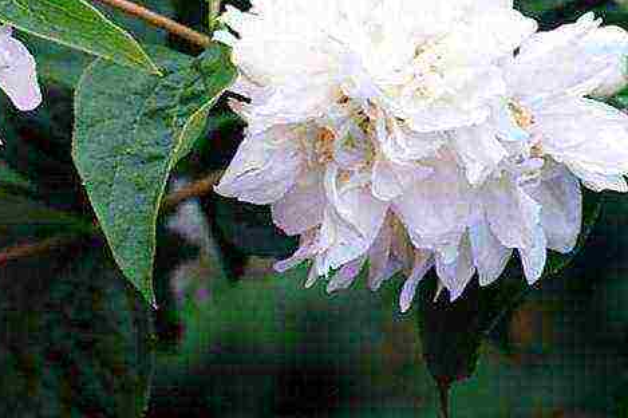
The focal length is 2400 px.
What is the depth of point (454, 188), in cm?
42.9
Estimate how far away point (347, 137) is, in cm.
43.1
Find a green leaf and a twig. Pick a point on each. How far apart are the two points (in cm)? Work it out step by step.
Green leaf: at (141, 144), depth ≈ 43.9 cm
Twig: at (68, 239), depth ≈ 55.3 cm
Gap in the image plane ≈ 3.2 cm
Depth gap = 55.3 - 43.9 = 11.4 cm
Straight-line distance = √(gap in the image plane² + depth gap²) = √(3.2² + 11.4²) = 11.8 cm
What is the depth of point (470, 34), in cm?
42.5
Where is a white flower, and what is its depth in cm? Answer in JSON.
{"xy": [374, 67], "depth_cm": 42.5}
